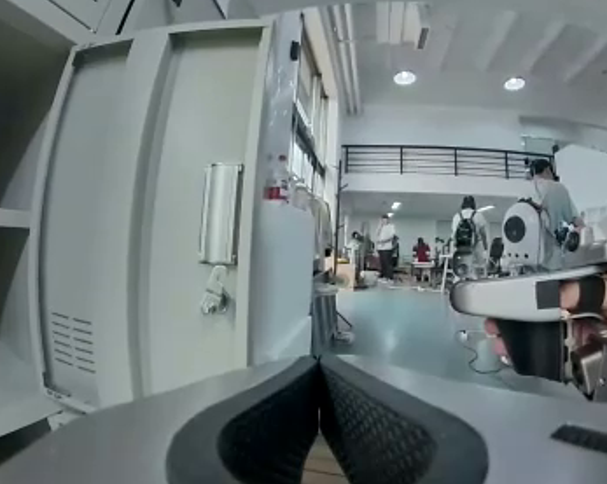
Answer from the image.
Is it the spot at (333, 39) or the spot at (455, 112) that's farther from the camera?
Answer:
The spot at (455, 112)
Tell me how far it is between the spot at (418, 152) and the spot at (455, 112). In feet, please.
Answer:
Roughly 4.3 ft
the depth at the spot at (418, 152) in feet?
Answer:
Roughly 18.6 ft
